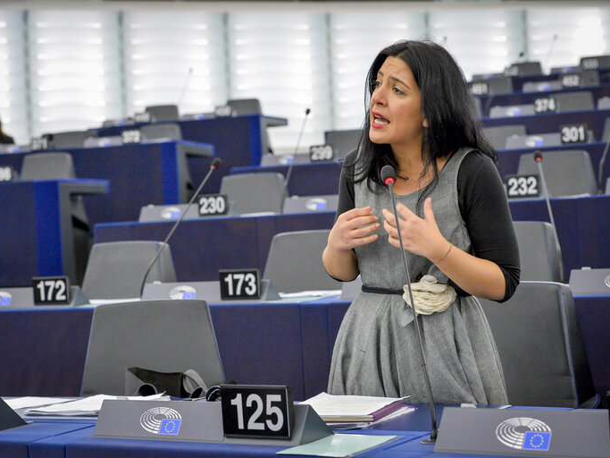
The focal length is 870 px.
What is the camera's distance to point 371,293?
1.57 m

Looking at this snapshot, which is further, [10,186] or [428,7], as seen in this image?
[428,7]

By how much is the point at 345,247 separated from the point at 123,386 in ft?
2.79

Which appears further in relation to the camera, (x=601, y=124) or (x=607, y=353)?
(x=601, y=124)

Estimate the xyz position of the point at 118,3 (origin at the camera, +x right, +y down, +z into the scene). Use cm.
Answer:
(-234, -283, 1090)

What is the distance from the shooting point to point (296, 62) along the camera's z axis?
1160 cm

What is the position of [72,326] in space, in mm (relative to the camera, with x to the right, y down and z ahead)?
(-790, 330, 2954)

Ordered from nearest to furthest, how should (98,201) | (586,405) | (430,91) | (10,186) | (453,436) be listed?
(453,436) < (430,91) < (586,405) < (10,186) < (98,201)

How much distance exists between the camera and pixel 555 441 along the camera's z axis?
1.00 meters

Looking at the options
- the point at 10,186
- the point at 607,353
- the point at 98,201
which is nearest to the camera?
the point at 607,353

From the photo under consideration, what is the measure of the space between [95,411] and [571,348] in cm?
114

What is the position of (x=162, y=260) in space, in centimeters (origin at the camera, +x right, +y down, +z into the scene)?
(-59, 13, 358)

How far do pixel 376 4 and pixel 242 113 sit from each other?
11.4ft

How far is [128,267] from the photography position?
3.60 m

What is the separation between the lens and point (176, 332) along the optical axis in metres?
2.12

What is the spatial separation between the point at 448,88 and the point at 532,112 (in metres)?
6.48

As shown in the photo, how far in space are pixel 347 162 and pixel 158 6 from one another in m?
10.1

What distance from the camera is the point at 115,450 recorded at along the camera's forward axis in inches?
46.3

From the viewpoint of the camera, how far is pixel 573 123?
6827mm

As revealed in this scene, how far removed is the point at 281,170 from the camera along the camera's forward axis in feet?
19.6

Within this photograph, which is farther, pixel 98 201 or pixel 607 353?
pixel 98 201

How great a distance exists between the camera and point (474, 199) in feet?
4.83

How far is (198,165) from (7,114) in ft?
15.7
